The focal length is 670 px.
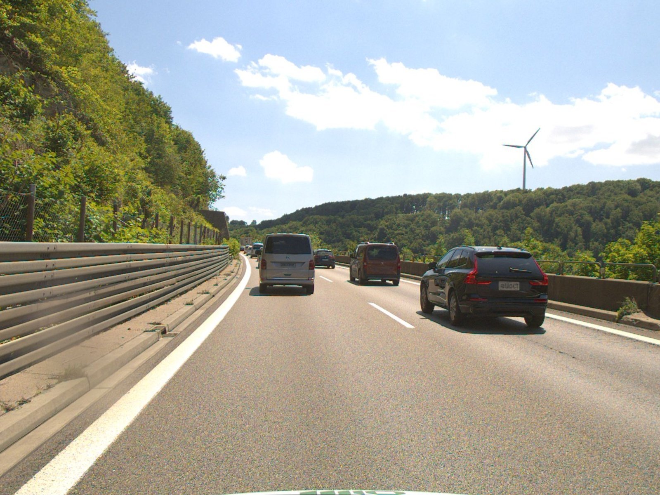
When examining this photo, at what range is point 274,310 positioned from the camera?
53.6 ft

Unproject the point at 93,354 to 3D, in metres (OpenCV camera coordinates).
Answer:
(-3.08, 1.32, 8.62)

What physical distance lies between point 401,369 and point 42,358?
434 cm

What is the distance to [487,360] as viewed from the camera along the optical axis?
9.45 meters

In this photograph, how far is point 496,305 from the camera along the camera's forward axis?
12755 millimetres

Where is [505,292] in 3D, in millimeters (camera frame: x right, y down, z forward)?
(3357, 821, 12787)

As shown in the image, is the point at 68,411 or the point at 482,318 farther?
the point at 482,318

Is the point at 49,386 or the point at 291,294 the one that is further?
the point at 291,294

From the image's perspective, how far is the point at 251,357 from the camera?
9.42m

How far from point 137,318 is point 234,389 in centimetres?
610

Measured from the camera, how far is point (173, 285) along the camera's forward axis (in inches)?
664

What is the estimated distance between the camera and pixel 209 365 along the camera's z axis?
28.4 feet

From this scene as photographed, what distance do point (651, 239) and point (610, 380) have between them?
1988 centimetres

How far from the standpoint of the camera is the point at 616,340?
477 inches

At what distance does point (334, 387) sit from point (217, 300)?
1243 cm

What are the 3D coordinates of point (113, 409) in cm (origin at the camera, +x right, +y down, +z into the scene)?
(-202, 144, 619)

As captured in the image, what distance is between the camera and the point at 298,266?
21.5 meters

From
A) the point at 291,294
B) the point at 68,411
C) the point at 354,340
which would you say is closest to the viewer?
the point at 68,411

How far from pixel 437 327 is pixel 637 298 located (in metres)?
5.47

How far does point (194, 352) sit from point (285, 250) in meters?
11.8

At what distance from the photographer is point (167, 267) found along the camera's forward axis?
1594 centimetres

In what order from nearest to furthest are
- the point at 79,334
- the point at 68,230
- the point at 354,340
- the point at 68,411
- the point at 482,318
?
the point at 68,411, the point at 79,334, the point at 354,340, the point at 68,230, the point at 482,318

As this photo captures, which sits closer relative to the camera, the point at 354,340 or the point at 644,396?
the point at 644,396
